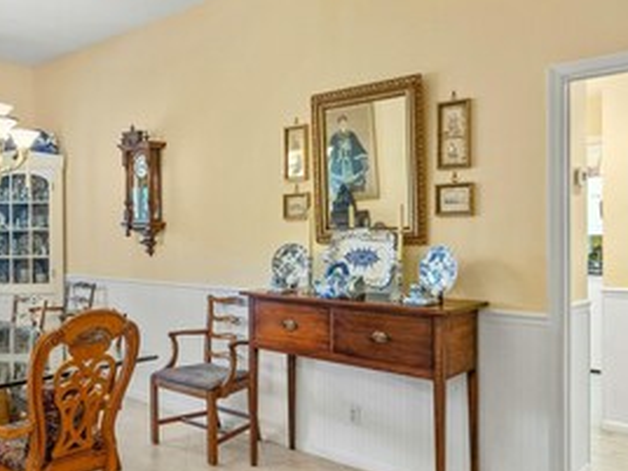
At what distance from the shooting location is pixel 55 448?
2.37 metres

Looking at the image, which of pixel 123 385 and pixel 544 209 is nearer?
pixel 123 385

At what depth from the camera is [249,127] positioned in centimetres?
410

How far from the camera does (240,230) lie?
4.17m

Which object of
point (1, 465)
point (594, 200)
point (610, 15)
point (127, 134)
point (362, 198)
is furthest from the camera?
point (594, 200)

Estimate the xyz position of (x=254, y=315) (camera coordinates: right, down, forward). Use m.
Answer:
(-0.37, 0.45, 3.52)

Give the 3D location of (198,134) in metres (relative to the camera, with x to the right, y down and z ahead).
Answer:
(-0.86, -0.73, 4.40)

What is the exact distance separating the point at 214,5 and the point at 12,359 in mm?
2737

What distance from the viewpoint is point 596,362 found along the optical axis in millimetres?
6132

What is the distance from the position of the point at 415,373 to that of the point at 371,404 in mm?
742

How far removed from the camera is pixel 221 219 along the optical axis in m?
4.28

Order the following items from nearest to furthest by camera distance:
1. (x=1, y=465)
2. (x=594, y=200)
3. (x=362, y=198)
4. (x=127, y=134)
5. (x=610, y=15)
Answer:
(x=1, y=465) < (x=610, y=15) < (x=362, y=198) < (x=127, y=134) < (x=594, y=200)

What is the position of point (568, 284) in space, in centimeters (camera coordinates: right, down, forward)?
(110, 22, 306)

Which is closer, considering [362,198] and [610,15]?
[610,15]

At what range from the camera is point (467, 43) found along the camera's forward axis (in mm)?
3254

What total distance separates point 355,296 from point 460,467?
0.99 m

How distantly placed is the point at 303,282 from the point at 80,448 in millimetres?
1589

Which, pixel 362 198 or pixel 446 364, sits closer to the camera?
pixel 446 364

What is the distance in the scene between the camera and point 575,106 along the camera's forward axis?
3.31 m

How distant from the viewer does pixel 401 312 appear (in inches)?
117

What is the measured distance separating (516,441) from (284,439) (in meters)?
1.42

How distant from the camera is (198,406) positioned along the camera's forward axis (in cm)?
453

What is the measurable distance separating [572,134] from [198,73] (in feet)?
8.02
